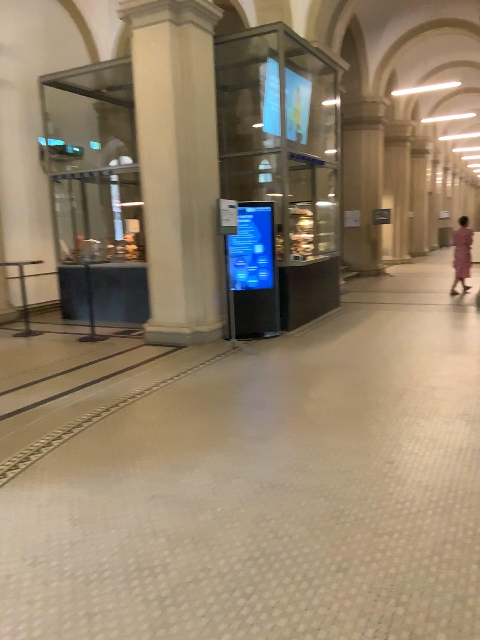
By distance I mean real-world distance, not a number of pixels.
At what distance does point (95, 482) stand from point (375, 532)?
1.64 metres

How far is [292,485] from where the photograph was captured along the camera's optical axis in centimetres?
308

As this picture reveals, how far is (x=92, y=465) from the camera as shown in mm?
3426

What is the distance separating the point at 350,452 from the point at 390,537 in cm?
97

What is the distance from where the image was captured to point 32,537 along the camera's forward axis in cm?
264

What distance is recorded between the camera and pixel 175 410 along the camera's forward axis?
4.41m

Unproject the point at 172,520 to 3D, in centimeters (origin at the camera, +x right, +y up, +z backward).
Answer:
(-35, -104, -275)

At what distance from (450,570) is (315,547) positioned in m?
0.58

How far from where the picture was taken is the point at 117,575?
2.33m

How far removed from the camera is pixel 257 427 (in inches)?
156

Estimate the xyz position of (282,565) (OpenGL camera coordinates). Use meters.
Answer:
(0.18, -1.09, -2.35)

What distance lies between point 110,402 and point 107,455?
1098 millimetres

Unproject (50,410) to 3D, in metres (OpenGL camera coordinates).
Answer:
(-1.60, -0.77, -4.46)

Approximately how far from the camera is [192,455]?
139 inches

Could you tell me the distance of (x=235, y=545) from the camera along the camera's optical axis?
8.25ft

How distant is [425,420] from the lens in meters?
3.95
